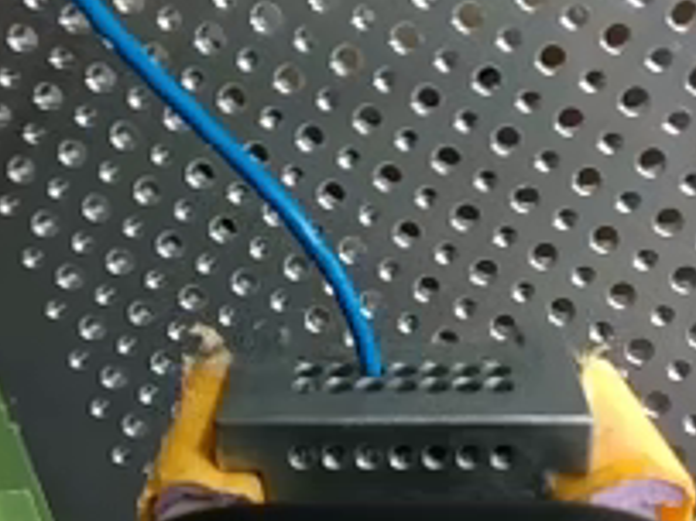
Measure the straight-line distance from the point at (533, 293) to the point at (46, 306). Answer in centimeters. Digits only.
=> 17.2
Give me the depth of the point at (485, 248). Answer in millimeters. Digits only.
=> 335
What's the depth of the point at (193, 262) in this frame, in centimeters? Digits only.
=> 35.6
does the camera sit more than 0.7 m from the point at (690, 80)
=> No
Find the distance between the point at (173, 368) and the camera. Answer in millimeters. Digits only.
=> 371
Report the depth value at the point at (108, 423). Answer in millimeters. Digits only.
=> 383
